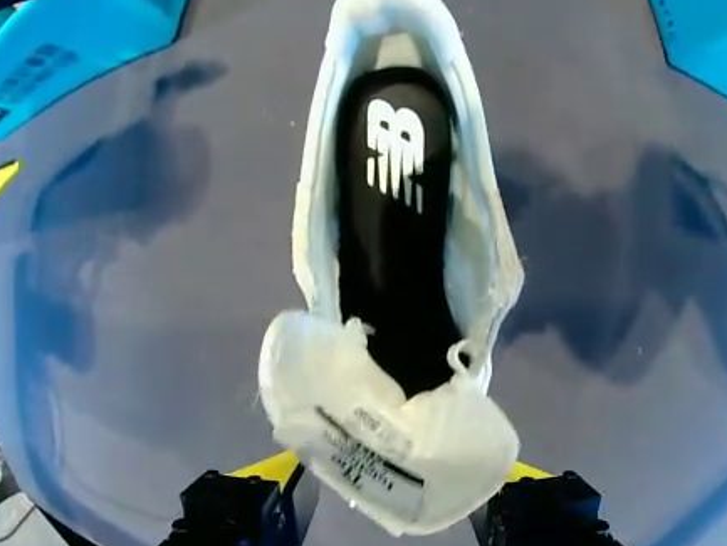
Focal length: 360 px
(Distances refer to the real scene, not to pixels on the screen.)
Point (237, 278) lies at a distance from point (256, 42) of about 17.8 cm.
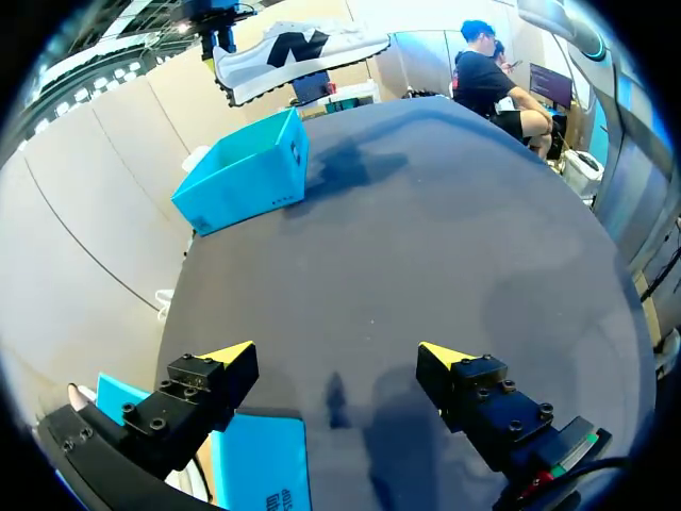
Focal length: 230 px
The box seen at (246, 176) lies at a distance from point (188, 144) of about 229.4 cm.
